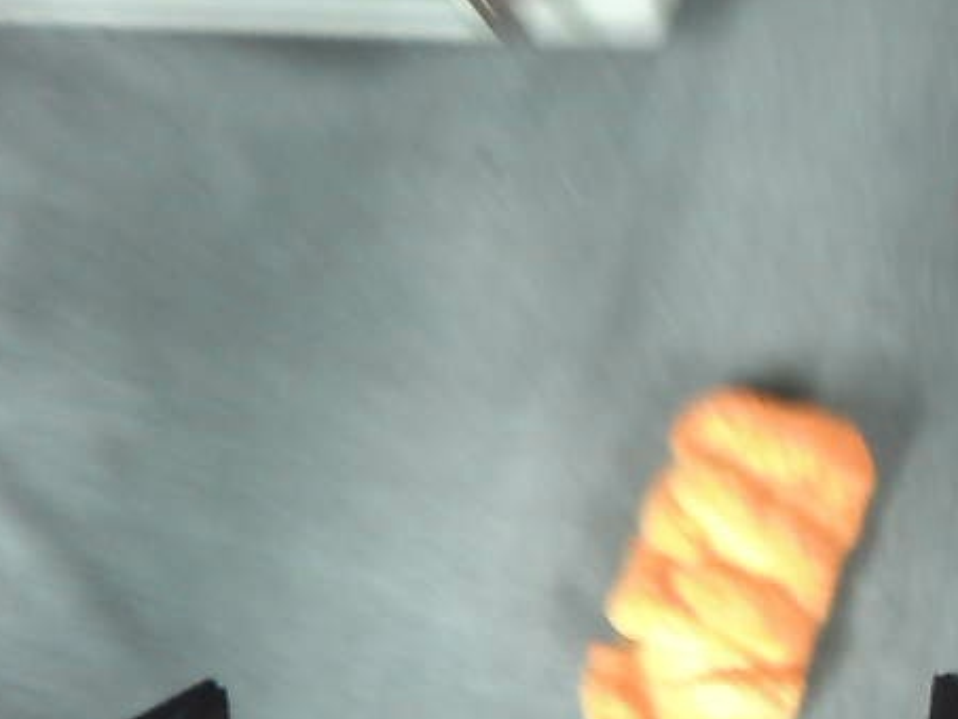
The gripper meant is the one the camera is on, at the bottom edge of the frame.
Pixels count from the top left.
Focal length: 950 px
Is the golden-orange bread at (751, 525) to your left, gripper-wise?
No.
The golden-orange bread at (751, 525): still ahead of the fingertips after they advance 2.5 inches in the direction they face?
Yes.
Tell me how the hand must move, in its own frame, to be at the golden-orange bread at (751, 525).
1.8 inches right, 1.1 inches down, 4.8 inches forward.
